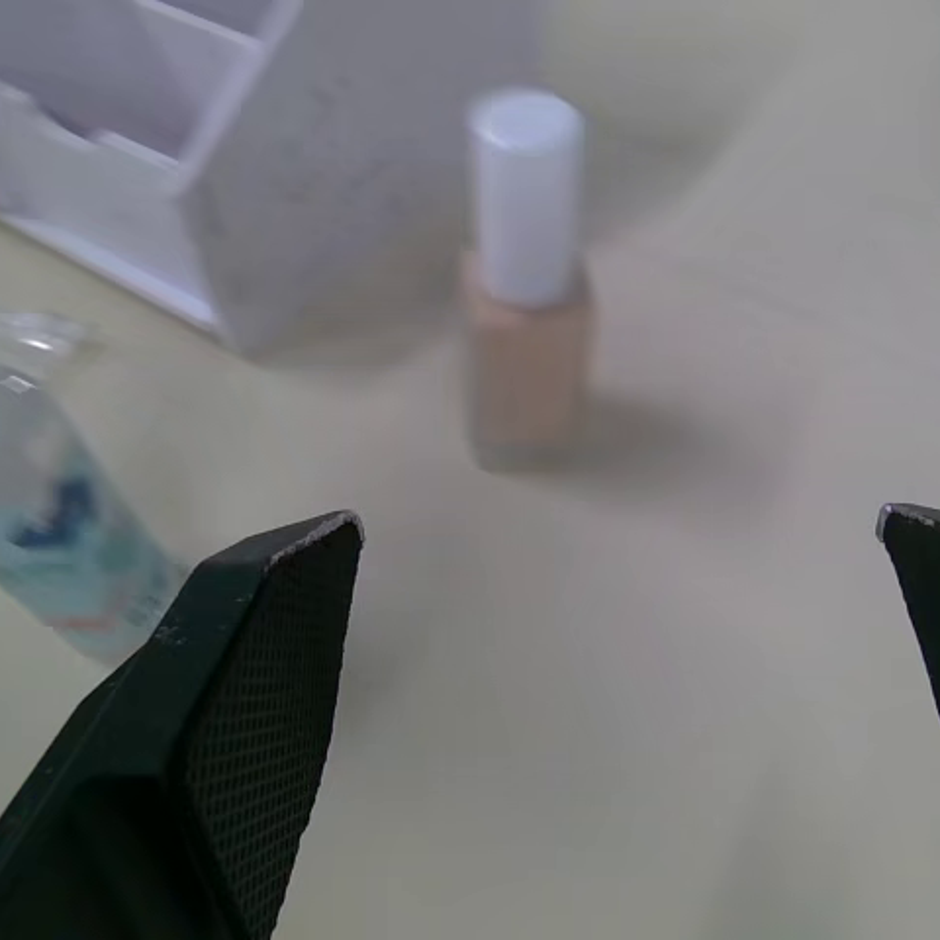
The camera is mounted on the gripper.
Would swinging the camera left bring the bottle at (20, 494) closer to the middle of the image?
Yes.
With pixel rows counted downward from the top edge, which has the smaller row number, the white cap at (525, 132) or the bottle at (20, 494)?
The white cap.
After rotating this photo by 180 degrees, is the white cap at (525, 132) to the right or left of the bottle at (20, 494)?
Left.
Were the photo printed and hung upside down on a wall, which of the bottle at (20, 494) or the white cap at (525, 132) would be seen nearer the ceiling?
The bottle.
